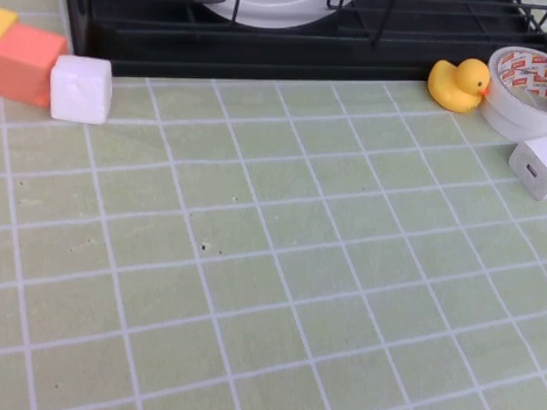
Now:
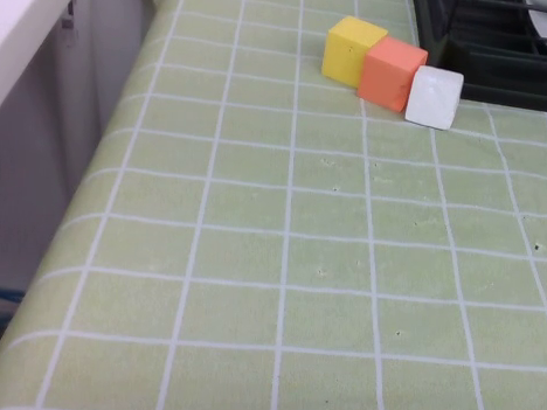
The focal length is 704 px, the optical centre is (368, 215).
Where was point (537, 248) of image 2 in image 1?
[204, 247]
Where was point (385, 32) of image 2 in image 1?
[13, 16]
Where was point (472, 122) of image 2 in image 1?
[133, 106]
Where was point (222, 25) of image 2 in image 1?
out of view
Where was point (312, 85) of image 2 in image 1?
out of view
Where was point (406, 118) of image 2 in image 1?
[53, 117]
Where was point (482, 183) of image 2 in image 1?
[145, 182]
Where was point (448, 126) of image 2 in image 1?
[103, 120]
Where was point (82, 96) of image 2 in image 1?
out of view
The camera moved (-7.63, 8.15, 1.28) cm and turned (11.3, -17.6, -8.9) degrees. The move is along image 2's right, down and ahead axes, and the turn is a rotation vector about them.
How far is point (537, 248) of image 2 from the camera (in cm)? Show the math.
Same point in image 1: (204, 247)
Lens distortion: small
With the camera's turn undone = (204, 247) rotated by (-11.3, 17.6, 8.9) degrees = (408, 378)
Parallax in y = 378 - 248 = 130 px
Pixels from centre = 378 - 215 = 163 px
Depth = (focal length * move down - pixels from centre * move ahead) / parallax = (704 * 8.15 - 163 * 1.28) / 130 = (5737.6 - 208.64) / 130 = 5528.96 / 130 = 42.5 cm
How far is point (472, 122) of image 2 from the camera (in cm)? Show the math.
Same point in image 1: (133, 106)
Lens distortion: small
With the camera's turn undone = (133, 106) rotated by (-11.3, 17.6, 8.9) degrees = (367, 232)
Parallax in y = 232 - 122 = 110 px
Pixels from centre = 232 - 215 = 17 px
Depth = (focal length * move down - pixels from centre * move ahead) / parallax = (704 * 8.15 - 17 * 1.28) / 110 = (5737.6 - 21.76) / 110 = 5715.84 / 110 = 52.0 cm
